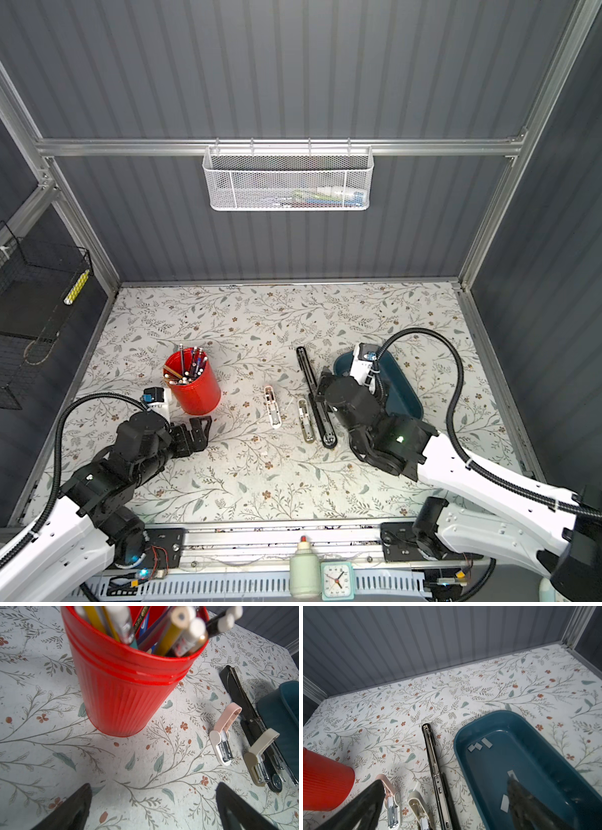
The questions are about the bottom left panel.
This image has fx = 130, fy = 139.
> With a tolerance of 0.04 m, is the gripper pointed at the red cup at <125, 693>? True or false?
false
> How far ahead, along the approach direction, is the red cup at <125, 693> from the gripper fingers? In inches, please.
Approximately 1 in.
